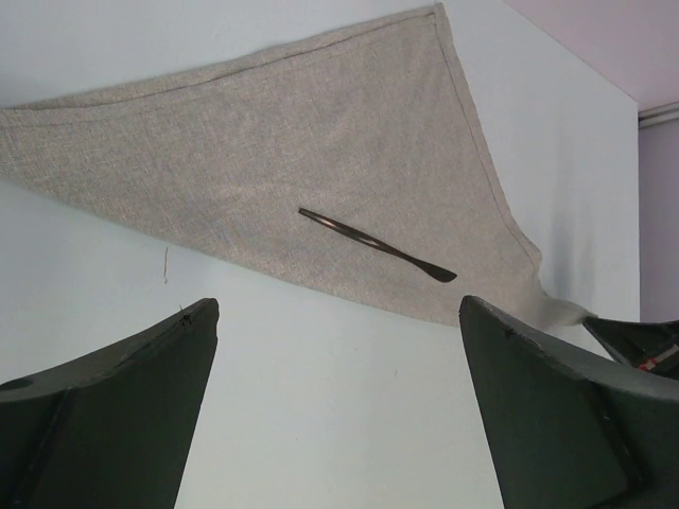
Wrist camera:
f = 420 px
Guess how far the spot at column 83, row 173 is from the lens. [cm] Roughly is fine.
26 centimetres.
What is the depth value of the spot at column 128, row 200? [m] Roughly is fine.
0.27 metres.
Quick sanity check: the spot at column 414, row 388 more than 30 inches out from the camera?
No.
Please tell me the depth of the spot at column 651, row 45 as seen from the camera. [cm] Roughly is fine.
63 centimetres.
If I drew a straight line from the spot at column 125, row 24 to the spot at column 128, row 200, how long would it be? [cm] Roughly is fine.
12 centimetres.
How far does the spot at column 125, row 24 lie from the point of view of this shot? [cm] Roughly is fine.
28 centimetres.
